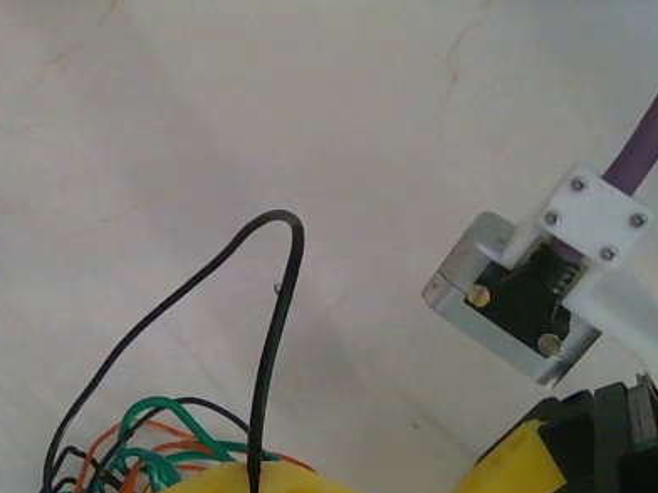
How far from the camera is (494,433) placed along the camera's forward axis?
0.907 feet

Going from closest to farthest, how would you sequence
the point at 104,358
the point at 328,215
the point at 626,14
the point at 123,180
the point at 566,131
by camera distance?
the point at 104,358 → the point at 123,180 → the point at 328,215 → the point at 566,131 → the point at 626,14

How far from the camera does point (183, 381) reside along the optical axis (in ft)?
0.79

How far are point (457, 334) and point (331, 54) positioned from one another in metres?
0.14

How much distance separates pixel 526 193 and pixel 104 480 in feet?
0.73

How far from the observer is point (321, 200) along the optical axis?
0.28 meters

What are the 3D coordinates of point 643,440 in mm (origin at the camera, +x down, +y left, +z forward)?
(48, -77, 172)

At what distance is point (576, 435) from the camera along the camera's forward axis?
0.690 feet

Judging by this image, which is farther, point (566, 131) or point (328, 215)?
point (566, 131)

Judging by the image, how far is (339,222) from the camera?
28.3 centimetres

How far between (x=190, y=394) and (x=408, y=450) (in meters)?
0.09

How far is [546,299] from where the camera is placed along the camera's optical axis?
0.16 metres

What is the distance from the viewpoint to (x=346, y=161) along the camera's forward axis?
29.3 centimetres

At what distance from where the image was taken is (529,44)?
352 millimetres

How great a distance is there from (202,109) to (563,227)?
171mm

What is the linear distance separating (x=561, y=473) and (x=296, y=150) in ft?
0.52

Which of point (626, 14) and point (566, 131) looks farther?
point (626, 14)

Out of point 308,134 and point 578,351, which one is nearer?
point 578,351

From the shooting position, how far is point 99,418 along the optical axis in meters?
0.23

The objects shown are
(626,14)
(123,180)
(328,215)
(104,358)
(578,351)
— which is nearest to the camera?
(578,351)

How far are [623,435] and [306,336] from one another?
0.391ft

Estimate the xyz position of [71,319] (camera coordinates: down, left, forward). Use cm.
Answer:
(2.7, 9.4, 23.2)

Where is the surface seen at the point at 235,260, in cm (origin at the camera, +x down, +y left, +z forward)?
(0.6, 3.7, 26.1)
